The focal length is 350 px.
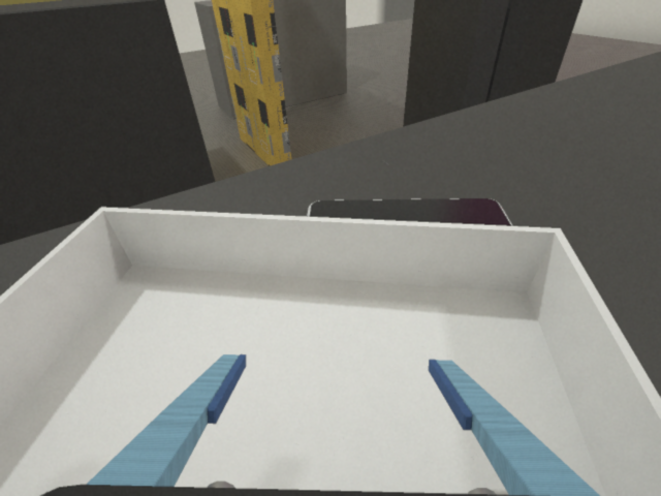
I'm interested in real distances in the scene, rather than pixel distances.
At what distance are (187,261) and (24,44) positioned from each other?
1.249m

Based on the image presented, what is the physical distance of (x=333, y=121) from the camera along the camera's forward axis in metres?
2.113

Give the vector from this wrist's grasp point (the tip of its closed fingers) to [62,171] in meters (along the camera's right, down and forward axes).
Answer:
(-0.921, -0.303, 1.094)

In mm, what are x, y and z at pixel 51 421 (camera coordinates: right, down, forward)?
(-122, 76, 155)

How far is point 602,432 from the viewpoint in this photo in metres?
0.130

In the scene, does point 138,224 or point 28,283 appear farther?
point 138,224

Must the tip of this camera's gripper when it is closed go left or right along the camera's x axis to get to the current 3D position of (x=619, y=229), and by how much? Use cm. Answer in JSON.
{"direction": "right", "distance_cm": 19.8}

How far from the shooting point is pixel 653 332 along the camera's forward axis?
0.181 m

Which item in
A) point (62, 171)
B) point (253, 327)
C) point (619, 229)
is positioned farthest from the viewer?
point (62, 171)

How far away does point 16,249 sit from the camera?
10.09 inches

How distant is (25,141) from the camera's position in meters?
1.121

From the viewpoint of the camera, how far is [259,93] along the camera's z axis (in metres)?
1.453

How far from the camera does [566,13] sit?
6.397 ft

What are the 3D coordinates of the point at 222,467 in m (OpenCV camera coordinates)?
(-0.042, 0.086, 0.139)

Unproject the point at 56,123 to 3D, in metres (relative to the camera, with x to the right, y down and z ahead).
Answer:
(-0.879, -0.399, 1.138)

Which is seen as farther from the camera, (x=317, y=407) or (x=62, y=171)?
(x=62, y=171)

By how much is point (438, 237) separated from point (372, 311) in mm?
53

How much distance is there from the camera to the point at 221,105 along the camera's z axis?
2328 mm

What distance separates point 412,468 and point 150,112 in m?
1.424

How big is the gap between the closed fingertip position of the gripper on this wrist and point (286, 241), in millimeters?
95

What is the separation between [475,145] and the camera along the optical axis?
0.359 meters

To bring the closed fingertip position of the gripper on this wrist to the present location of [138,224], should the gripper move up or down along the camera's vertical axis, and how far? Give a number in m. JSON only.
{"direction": "up", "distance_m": 0.053}

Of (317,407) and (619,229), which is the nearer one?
(317,407)

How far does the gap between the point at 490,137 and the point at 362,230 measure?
25.8cm

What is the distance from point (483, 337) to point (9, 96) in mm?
1430

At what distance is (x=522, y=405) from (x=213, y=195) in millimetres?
262

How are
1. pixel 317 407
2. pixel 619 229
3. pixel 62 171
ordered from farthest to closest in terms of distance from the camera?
pixel 62 171
pixel 619 229
pixel 317 407
